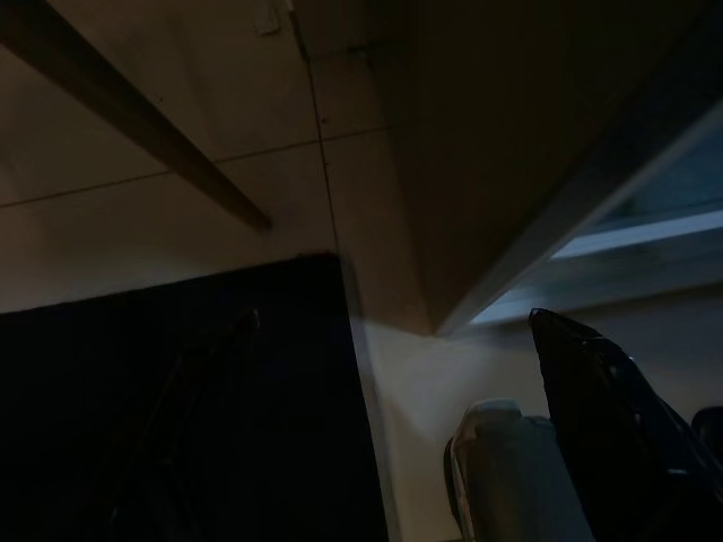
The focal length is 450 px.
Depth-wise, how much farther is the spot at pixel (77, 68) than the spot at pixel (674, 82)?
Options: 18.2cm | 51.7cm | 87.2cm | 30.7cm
18.2cm
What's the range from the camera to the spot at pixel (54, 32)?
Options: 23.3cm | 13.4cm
23.3cm
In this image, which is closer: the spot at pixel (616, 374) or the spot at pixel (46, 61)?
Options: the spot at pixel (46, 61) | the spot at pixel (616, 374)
the spot at pixel (616, 374)
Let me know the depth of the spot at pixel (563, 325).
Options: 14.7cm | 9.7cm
9.7cm
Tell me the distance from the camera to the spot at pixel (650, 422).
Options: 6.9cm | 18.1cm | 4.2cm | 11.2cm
6.9cm
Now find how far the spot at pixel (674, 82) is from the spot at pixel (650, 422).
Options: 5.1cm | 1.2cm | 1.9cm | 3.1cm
5.1cm
